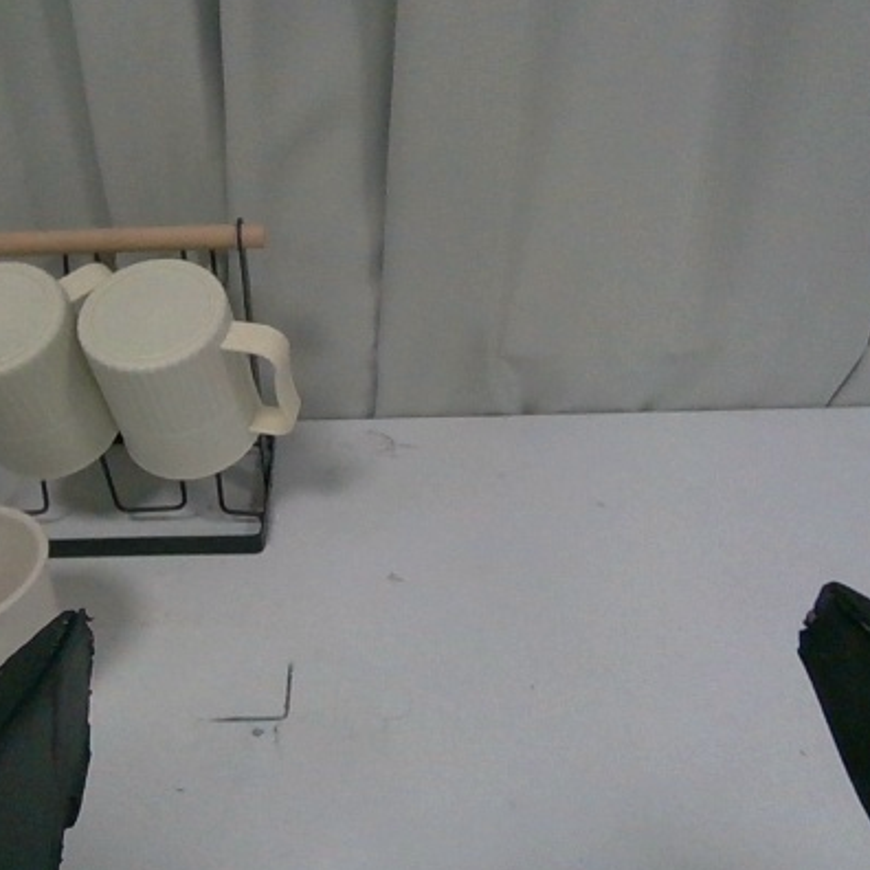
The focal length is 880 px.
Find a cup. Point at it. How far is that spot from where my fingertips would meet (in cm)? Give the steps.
Where the fingertips would meet: pixel (410, 615), depth ~ 10.0 cm
Cup: pixel (168, 348), depth ~ 41.3 cm
Forward = object depth - fingertip depth = 41.3 - 10.0 = 31.3 cm
Right of the fingertips ~ -9.0 cm
Down from the fingertips ~ -5.6 cm
Total distance = sqrt(forward**2 + right**2 + down**2) = sqrt(31.3**2 + (-9.0)**2 + (-5.6)**2) = 33.0 cm
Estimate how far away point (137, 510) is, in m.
0.537
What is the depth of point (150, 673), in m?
0.435
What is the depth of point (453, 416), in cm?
63.6
